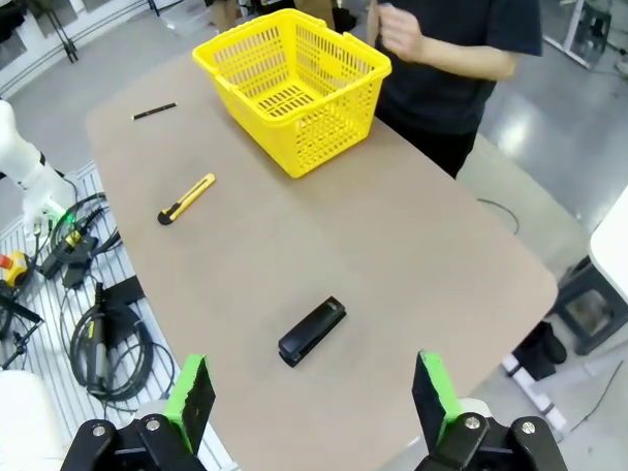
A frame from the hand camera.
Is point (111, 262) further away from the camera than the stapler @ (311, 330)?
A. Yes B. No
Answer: A
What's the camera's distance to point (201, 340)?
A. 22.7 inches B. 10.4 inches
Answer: A
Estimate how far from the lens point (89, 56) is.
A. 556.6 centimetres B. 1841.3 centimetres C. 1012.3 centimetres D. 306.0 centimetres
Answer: D
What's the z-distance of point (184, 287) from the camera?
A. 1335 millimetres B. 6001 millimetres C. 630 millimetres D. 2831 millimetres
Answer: C
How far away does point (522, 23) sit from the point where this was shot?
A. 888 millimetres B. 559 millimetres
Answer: B
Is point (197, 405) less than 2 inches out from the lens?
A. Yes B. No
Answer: B
